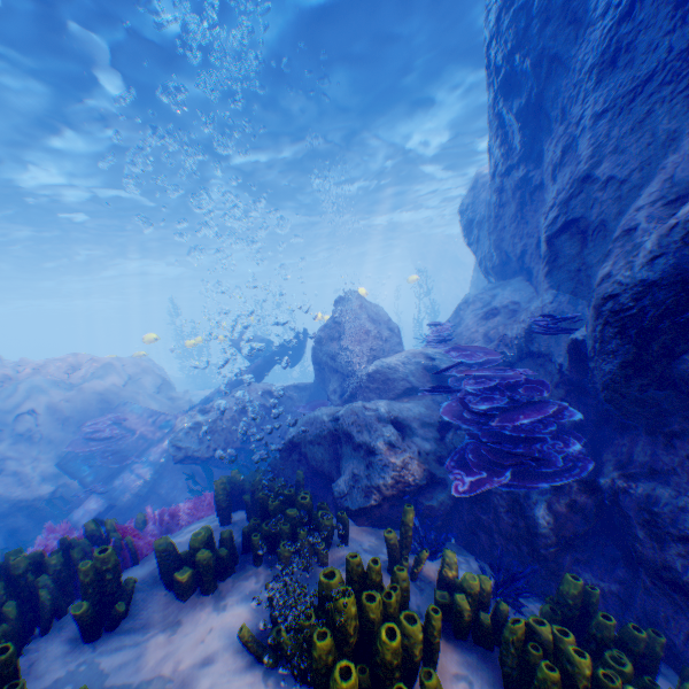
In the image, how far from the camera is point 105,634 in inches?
130

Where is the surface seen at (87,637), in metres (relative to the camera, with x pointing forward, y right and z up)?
(3.18, -2.26, -2.60)

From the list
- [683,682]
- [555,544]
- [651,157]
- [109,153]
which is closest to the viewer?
[683,682]

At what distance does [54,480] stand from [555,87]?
15.0 metres

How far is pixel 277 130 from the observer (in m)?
15.9

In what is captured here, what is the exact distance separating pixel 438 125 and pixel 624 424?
17139 mm

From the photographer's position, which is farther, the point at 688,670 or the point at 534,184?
the point at 534,184

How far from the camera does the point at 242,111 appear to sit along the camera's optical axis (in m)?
14.3

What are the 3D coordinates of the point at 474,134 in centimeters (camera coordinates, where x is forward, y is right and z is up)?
(1866, 653, 1045)

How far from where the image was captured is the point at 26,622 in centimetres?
351

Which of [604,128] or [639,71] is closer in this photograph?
[639,71]

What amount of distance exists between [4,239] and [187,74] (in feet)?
72.7

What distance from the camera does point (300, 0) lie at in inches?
389

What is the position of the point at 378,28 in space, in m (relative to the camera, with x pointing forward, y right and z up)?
(11.13, 1.00, 9.36)

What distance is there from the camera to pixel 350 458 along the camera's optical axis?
548 cm

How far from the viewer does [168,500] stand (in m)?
10.2

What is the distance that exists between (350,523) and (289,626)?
107 inches

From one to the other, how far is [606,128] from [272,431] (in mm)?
9995

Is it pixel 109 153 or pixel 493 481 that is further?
pixel 109 153

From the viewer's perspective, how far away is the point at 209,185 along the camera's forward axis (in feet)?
67.5

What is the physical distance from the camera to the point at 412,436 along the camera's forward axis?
5755 mm

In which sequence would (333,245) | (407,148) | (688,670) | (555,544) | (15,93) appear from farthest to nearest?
(333,245) > (407,148) > (15,93) > (555,544) > (688,670)

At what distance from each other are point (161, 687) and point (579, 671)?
3040mm
